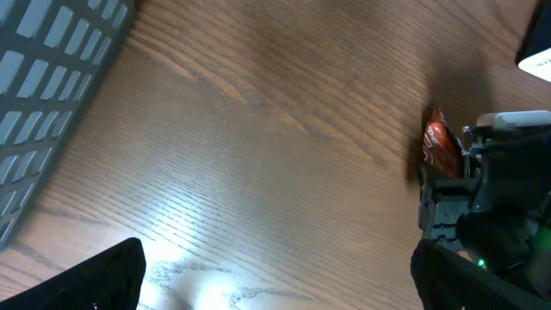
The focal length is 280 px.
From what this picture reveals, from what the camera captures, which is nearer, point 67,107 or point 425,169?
point 67,107

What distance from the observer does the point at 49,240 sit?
299mm

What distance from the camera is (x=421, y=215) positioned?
0.280 metres

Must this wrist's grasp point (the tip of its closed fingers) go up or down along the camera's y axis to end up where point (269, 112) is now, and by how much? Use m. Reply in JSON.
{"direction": "up", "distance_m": 0.082}

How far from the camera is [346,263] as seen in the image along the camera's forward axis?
343 millimetres

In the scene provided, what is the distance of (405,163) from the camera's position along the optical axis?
0.341 meters

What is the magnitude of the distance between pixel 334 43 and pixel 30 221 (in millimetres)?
384

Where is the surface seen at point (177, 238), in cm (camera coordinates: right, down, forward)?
(-11.3, 9.5, 31.5)

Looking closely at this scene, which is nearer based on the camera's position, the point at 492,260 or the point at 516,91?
the point at 492,260

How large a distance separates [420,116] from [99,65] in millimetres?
352

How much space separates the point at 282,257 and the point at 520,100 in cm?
35.9

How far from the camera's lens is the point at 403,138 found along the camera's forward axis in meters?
0.338

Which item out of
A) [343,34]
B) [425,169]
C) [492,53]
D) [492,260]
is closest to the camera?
[492,260]

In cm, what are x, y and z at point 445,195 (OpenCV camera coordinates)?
(14.7, 3.5, 24.3)

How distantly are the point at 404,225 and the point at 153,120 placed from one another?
1.053ft

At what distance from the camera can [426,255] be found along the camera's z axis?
87mm

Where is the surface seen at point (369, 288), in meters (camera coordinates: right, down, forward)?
(0.116, 0.168, 0.350)

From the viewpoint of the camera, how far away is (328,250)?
0.338m

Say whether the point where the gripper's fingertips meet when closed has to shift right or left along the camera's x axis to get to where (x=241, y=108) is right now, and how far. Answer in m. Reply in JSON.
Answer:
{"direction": "left", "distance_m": 0.039}

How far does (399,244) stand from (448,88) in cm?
20.3

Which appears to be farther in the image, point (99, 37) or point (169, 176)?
point (169, 176)

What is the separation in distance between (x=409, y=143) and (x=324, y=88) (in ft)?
0.411

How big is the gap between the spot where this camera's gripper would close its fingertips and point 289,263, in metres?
0.258

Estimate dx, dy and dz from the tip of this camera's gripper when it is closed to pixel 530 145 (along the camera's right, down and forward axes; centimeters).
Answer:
(18.2, -4.0, 10.2)

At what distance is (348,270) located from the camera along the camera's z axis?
344 mm

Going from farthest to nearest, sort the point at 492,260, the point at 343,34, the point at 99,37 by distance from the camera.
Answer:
1. the point at 343,34
2. the point at 99,37
3. the point at 492,260

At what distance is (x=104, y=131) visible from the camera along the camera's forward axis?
0.296m
